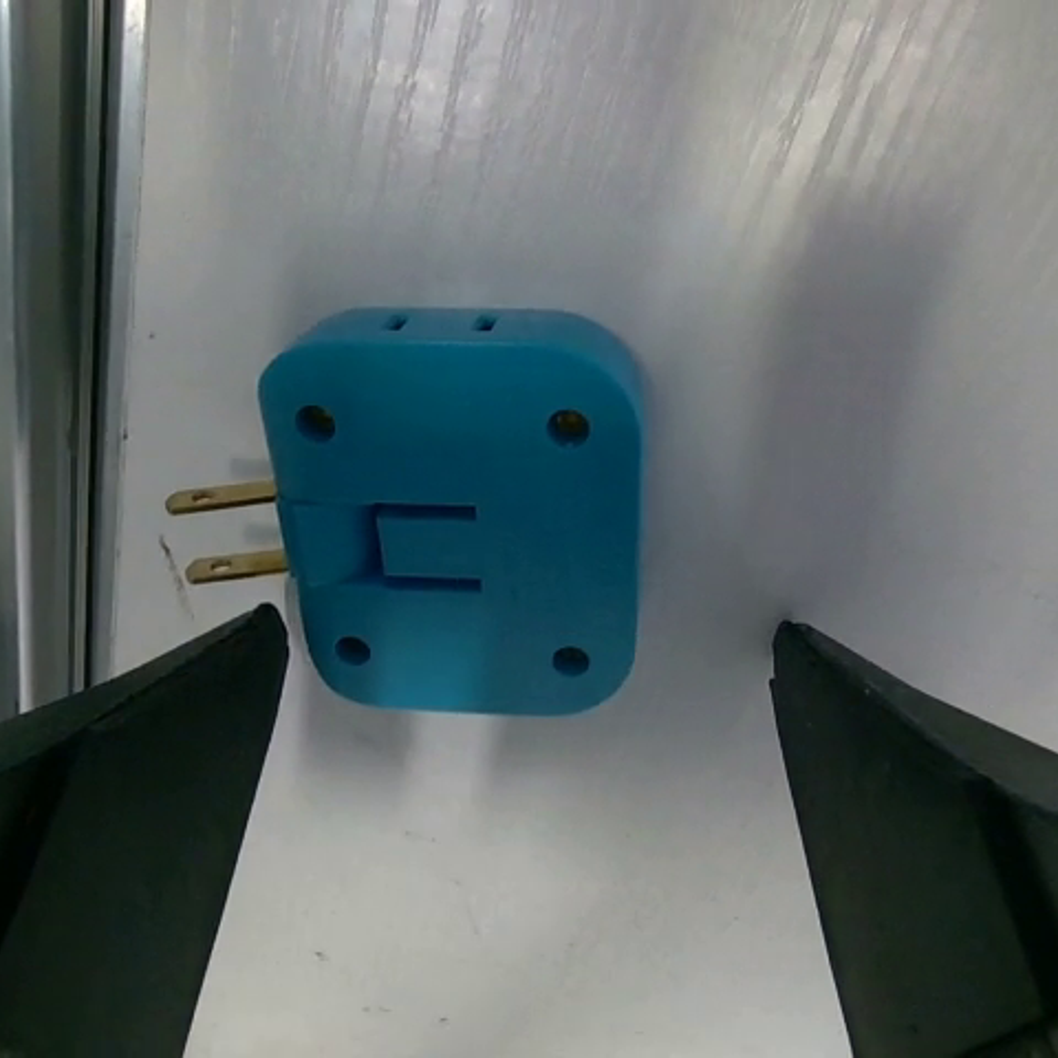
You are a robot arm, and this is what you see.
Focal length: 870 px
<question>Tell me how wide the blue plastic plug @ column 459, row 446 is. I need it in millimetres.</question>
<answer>54mm</answer>
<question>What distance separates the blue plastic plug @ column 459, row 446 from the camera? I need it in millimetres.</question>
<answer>121mm</answer>
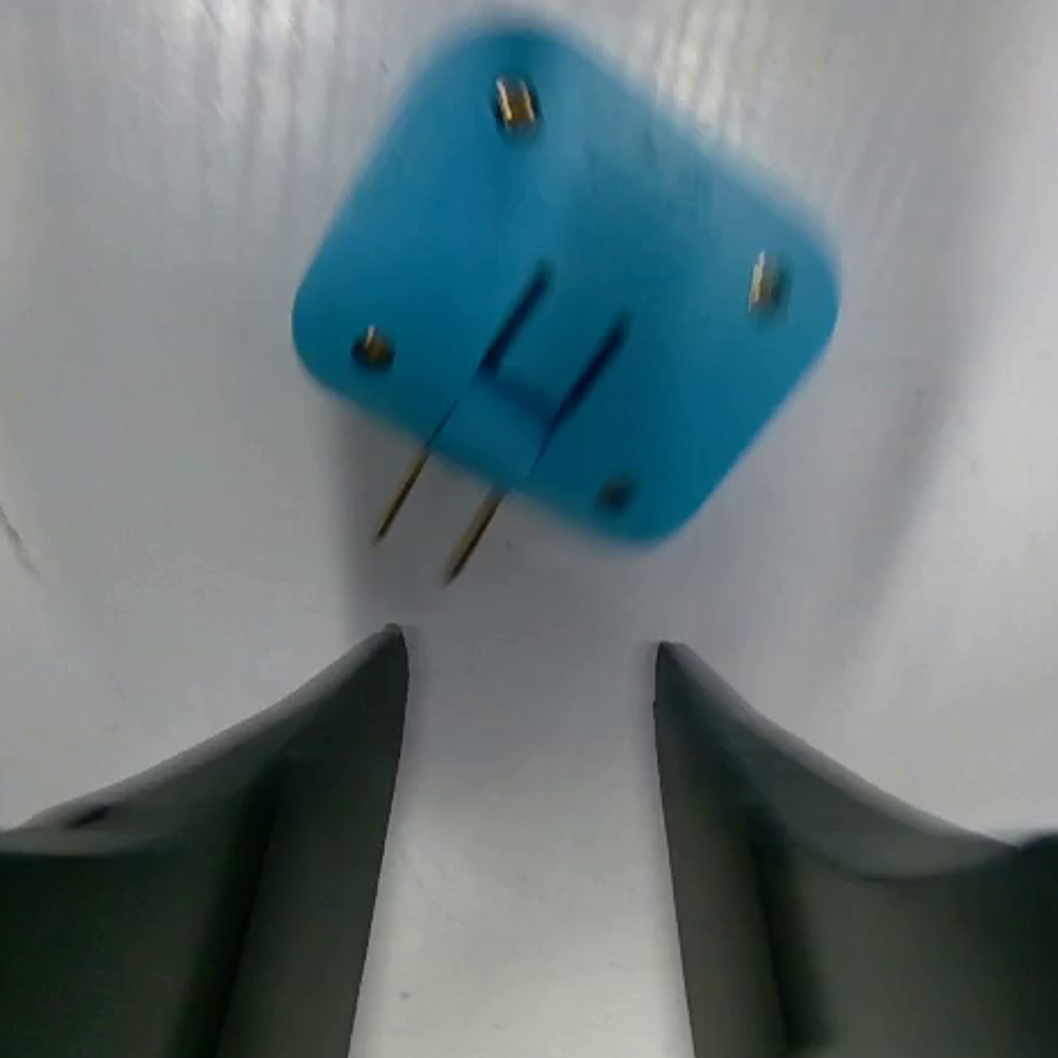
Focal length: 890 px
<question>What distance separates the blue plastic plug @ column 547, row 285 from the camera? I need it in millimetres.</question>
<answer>117mm</answer>
